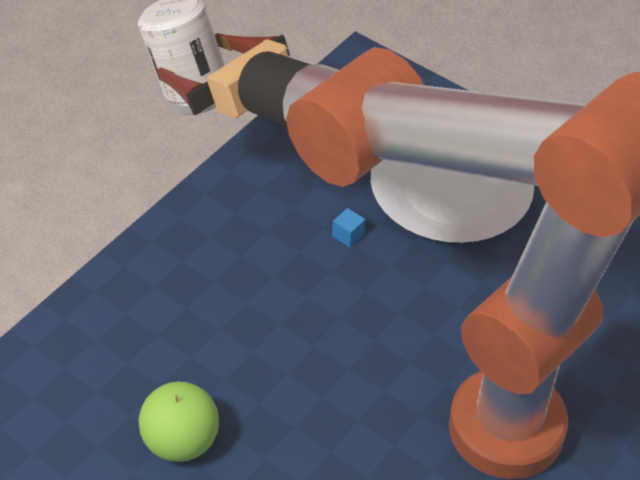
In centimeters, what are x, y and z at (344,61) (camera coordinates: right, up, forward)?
(3.3, 23.8, 177.6)

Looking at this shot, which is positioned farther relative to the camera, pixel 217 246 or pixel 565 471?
pixel 217 246

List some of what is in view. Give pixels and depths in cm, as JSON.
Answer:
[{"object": "cube", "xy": [348, 227], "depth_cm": 155.2}]

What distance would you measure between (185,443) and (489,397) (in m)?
0.307

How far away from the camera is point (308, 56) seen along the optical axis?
305.2cm

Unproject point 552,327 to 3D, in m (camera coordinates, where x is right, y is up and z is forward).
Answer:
(0.210, -0.079, 1.203)

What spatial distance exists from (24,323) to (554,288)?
0.630 metres

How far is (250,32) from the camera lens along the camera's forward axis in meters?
3.100

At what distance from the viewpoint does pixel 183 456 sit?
1.339m

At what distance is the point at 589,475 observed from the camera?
1.378 m

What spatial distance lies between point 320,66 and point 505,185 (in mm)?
427

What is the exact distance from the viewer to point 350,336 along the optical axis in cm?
148.4

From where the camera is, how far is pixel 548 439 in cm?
136.3

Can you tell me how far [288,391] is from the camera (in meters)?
1.435

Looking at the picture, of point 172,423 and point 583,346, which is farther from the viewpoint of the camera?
point 583,346

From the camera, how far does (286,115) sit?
1.276 metres

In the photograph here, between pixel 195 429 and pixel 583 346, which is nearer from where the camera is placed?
pixel 195 429

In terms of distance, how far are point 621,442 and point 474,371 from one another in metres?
0.173
